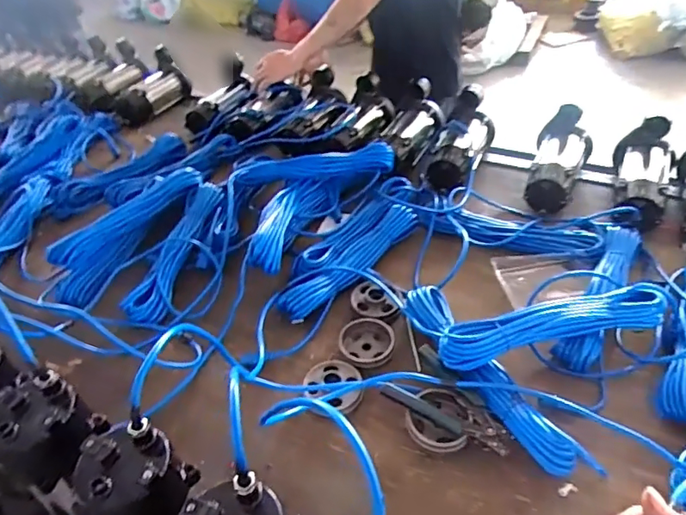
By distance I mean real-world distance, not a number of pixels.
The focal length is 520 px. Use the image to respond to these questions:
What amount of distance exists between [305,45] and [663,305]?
1093mm

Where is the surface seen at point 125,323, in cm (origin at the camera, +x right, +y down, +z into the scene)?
(-38.6, 11.7, 93.0)

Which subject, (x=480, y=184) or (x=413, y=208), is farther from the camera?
(x=480, y=184)

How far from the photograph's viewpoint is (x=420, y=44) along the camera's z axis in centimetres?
149.3

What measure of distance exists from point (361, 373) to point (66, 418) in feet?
1.38

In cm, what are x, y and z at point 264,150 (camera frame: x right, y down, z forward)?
(-21.2, -29.0, 141.8)

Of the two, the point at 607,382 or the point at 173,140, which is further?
the point at 173,140

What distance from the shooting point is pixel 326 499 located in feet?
2.49

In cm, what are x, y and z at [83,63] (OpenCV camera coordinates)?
(-94.7, -71.0, 191.6)

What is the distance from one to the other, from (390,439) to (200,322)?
0.39 m

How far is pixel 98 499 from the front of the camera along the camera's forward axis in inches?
18.01

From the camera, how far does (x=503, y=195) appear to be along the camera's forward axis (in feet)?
3.99

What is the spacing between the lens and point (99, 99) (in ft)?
6.01

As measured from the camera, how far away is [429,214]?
108.5 cm

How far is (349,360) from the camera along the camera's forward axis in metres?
0.84

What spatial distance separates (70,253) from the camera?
1027 millimetres

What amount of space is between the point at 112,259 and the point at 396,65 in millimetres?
947

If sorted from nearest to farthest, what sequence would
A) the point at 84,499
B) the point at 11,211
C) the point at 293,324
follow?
the point at 84,499, the point at 293,324, the point at 11,211

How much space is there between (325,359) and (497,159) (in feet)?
2.44

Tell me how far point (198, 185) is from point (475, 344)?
0.74m

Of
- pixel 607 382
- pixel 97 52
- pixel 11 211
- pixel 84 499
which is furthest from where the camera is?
pixel 97 52

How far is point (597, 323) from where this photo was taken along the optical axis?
2.597 ft

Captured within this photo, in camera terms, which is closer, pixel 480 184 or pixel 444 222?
pixel 444 222
